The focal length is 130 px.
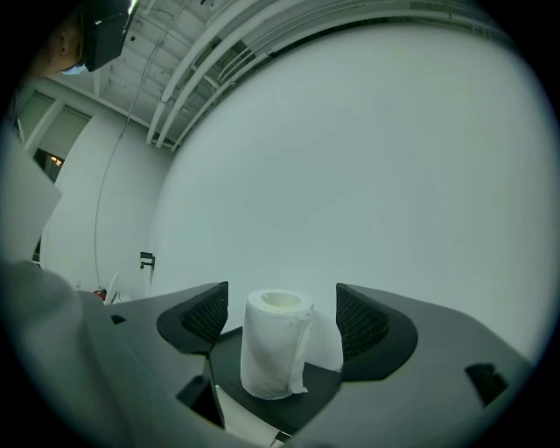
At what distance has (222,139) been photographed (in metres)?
0.490

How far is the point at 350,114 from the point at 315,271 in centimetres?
27.3

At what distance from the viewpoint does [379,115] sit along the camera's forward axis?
15.3 centimetres

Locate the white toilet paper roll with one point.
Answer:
(276, 346)

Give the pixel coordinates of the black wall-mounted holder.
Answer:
(324,385)

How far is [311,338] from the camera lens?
0.129 metres

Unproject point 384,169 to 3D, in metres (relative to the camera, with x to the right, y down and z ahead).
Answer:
(0.134, -0.066, 0.137)

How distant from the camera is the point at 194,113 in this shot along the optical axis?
45.52 inches

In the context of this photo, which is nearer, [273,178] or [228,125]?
[273,178]

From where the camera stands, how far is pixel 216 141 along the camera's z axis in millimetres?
534

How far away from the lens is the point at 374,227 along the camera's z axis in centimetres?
13.1

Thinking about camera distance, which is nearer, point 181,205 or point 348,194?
point 348,194

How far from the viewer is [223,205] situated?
1.024ft

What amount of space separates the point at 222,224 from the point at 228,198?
6.6cm

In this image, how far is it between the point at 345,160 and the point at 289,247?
15.0cm

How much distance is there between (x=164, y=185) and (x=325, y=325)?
6.310 feet

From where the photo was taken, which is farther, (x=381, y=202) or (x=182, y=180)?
(x=182, y=180)

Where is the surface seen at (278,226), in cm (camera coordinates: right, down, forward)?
(-0.2, 0.8, 20.4)

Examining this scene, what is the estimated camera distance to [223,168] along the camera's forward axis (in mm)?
380
